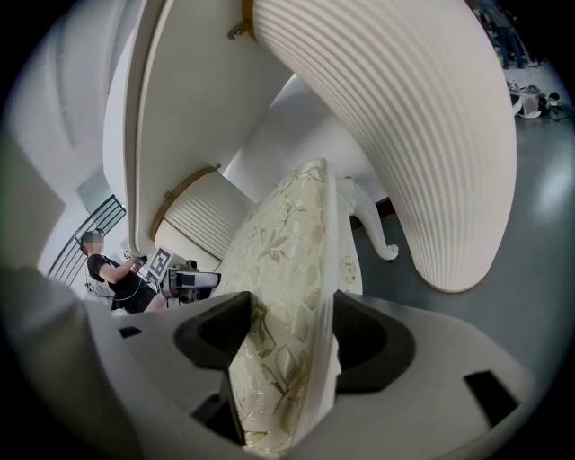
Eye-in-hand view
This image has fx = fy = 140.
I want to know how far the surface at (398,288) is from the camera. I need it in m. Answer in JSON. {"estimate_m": 0.517}
